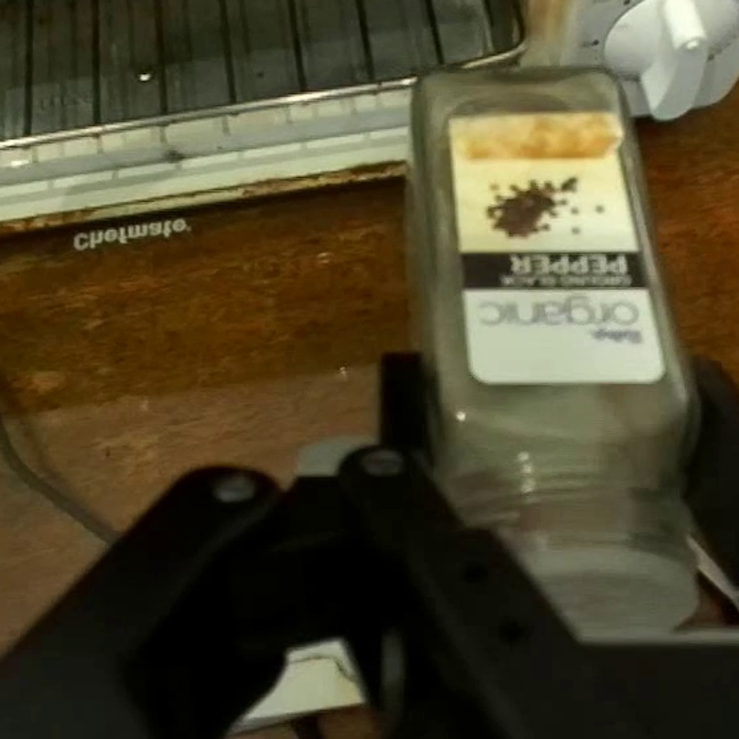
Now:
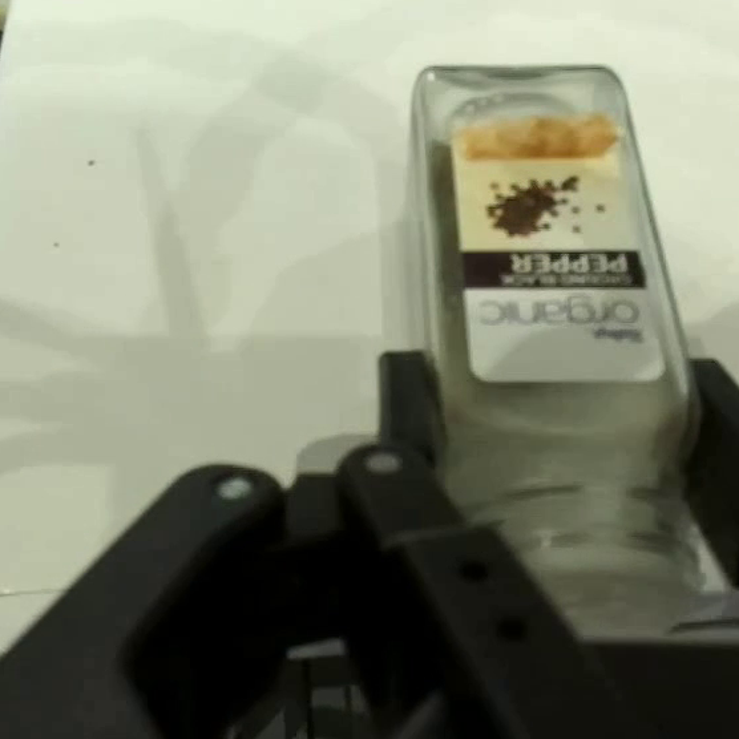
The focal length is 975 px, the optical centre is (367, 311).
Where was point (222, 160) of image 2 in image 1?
out of view
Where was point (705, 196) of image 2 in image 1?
out of view
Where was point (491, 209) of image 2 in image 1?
moved
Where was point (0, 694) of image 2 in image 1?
on the gripper
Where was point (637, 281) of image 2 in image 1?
moved
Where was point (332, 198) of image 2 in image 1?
out of view
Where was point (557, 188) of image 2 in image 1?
moved
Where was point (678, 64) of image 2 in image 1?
out of view
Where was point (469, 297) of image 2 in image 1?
moved
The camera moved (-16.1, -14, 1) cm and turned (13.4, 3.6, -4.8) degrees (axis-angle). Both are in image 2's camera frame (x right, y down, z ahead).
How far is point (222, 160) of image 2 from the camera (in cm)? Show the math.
Same point in image 1: out of view, so can't triangulate
Estimated depth: about 23.7 cm
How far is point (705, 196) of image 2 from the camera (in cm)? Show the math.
Same point in image 1: out of view, so can't triangulate
Estimated depth: about 23.2 cm
